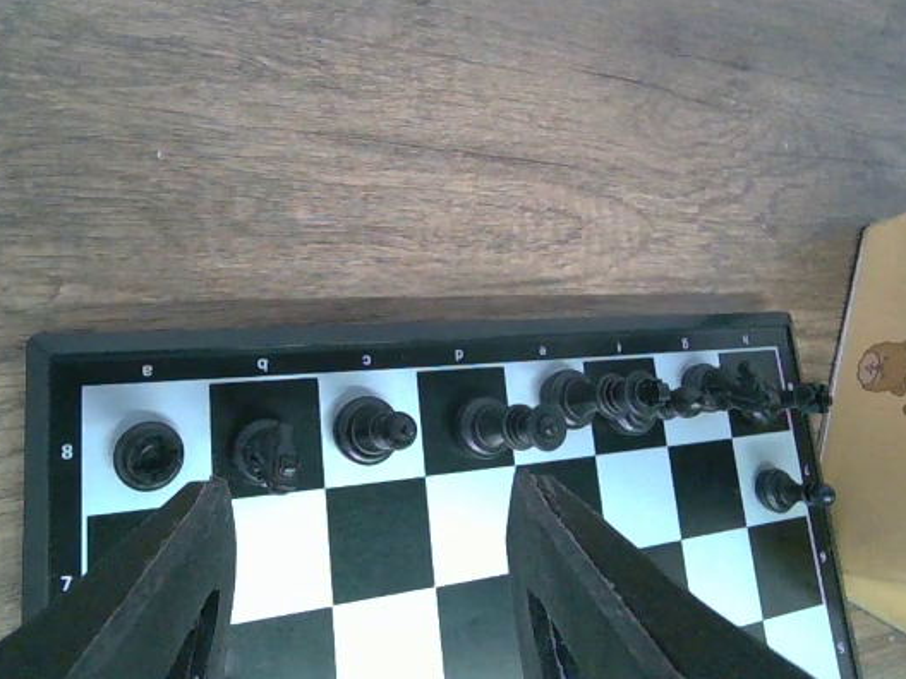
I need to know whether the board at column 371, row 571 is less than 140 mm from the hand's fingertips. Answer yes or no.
yes

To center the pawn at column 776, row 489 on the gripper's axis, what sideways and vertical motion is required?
right: 149 mm; down: 104 mm

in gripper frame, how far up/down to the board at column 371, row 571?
down: 87 mm

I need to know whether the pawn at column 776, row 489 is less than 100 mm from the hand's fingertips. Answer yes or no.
no

